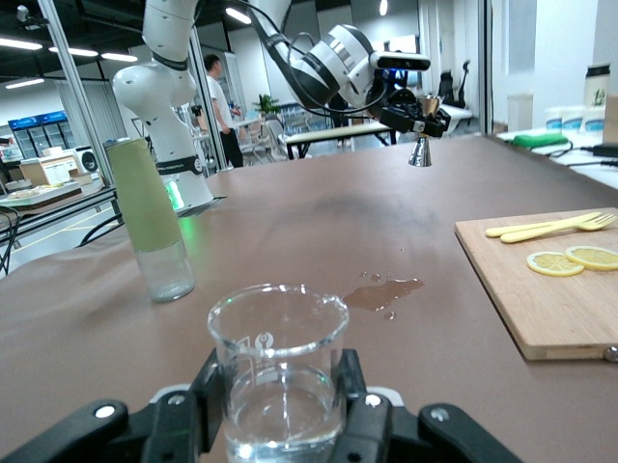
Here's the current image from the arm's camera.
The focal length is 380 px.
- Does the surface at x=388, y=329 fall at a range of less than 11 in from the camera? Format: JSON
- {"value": false}
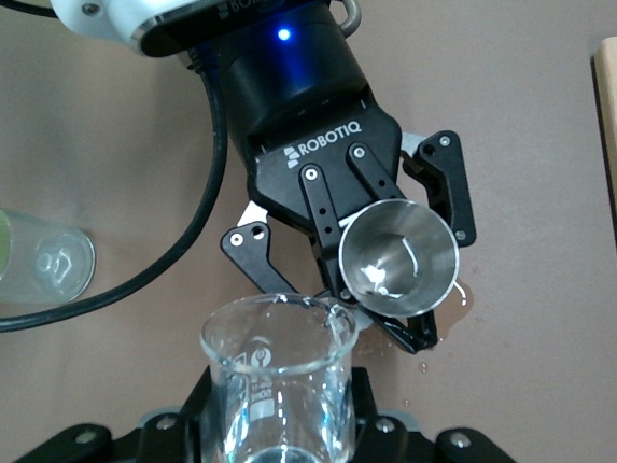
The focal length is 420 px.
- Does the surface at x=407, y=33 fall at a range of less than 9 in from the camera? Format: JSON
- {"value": false}
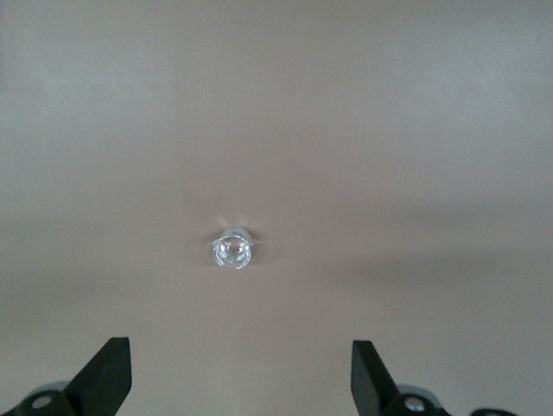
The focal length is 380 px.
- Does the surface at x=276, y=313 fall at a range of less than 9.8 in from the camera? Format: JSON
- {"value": false}
